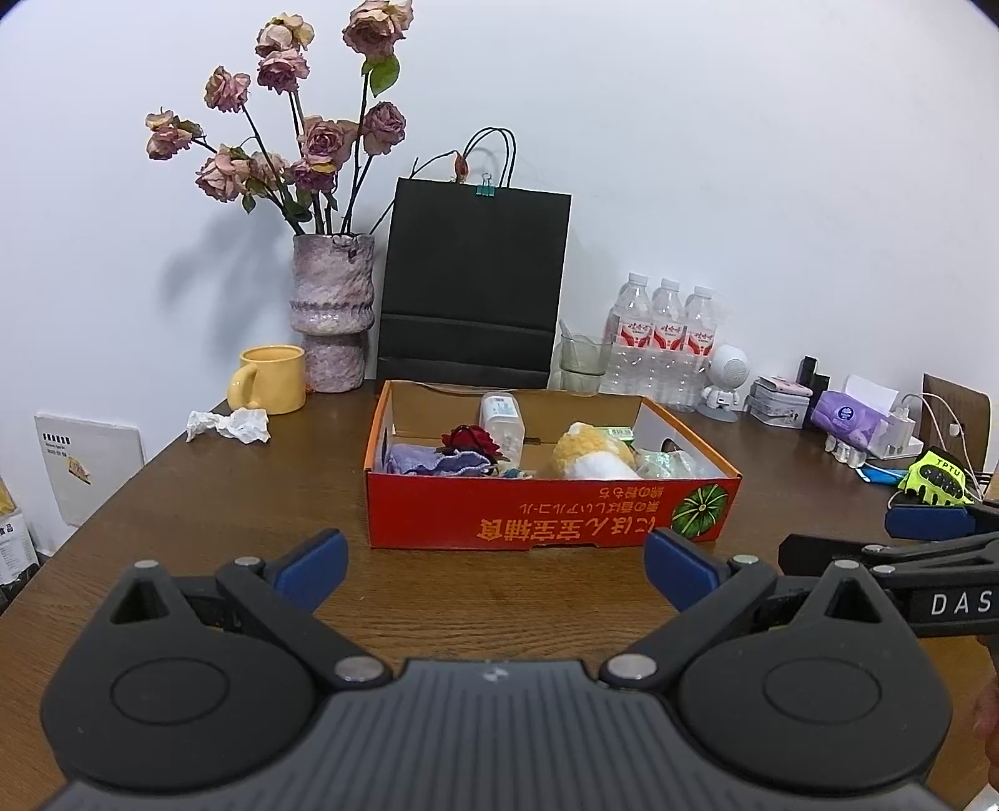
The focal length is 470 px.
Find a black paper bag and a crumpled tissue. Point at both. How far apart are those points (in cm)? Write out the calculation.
Black paper bag: pixel (474, 287), depth ≈ 63.8 cm
Crumpled tissue: pixel (231, 427), depth ≈ 49.0 cm
Gap in the image plane ≈ 34.3 cm
Depth gap = 63.8 - 49.0 = 14.8 cm
Distance = sqrt(gap in the image plane^2 + depth gap^2) = sqrt(34.3^2 + 14.8^2) = 37.4 cm
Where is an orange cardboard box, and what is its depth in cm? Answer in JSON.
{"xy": [549, 514], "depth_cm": 35.9}
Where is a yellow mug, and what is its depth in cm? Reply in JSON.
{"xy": [271, 378], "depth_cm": 55.8}
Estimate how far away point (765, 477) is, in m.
0.557
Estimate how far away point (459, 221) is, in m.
0.610
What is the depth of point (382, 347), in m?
0.653
